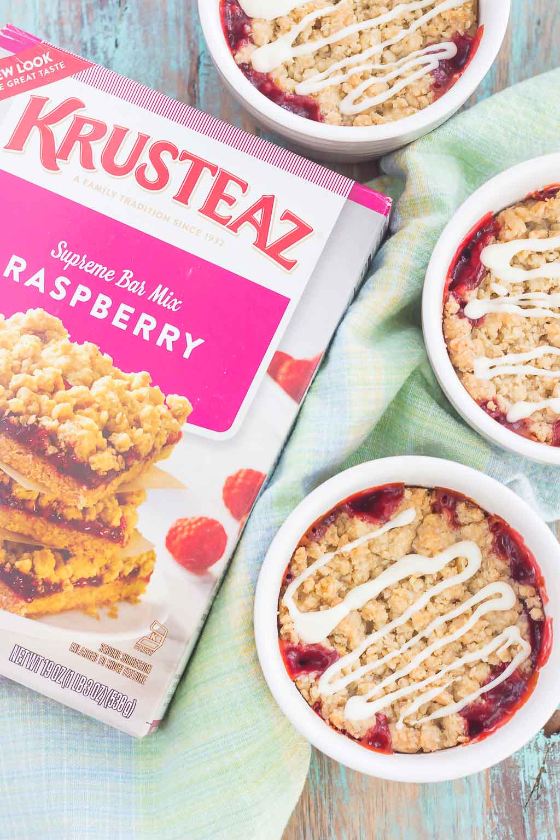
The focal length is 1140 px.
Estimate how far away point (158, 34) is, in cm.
38.6
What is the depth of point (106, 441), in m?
0.347
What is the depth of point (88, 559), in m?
0.348
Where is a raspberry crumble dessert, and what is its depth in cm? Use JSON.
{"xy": [412, 620], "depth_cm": 34.5}
